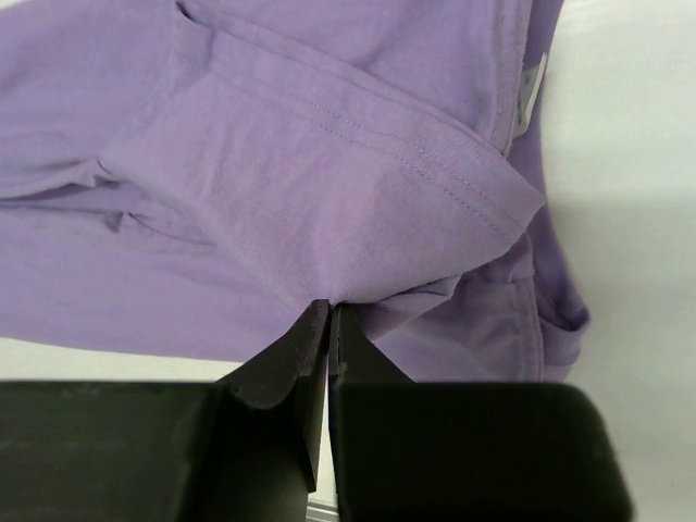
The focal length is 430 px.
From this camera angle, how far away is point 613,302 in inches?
7.56

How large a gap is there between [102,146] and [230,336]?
135 mm

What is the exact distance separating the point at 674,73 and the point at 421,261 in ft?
0.398

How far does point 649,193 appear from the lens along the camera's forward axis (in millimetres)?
174

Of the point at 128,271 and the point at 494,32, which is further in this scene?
the point at 128,271

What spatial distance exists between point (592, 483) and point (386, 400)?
0.016 m

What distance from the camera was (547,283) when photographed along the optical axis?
0.194 m

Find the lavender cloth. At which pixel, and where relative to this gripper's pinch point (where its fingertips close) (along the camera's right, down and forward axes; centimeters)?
[326, 185], offset (-0.3, -5.2, 3.4)

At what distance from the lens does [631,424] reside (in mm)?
207

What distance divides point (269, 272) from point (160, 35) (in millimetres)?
141

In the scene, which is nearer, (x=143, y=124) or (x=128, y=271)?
(x=143, y=124)

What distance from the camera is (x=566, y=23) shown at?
165mm

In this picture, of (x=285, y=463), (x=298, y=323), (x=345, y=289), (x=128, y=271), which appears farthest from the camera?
(x=128, y=271)

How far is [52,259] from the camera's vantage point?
302 mm

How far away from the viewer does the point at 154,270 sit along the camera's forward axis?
0.885 feet

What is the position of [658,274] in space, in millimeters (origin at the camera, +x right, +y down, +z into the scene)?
(134, 3, 182)

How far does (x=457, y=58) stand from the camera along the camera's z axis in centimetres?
16.7

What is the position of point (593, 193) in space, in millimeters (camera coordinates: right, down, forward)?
(105, -32, 181)
